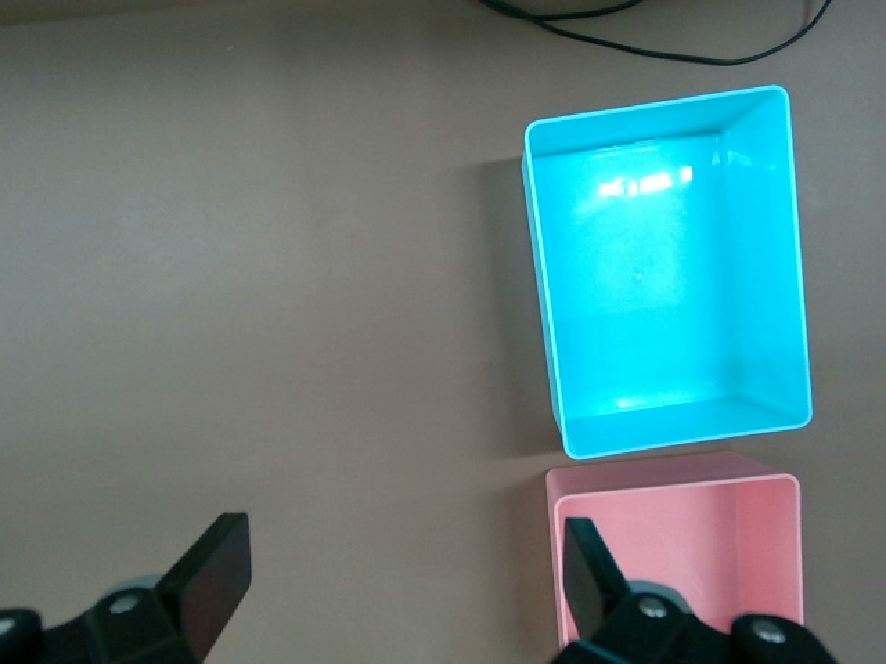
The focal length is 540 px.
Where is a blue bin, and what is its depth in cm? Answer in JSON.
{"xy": [662, 204], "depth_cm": 58.2}
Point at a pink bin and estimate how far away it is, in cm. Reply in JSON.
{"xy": [699, 524], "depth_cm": 61.8}
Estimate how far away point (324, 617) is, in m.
0.64
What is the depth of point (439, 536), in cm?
62.3
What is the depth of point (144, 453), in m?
0.61
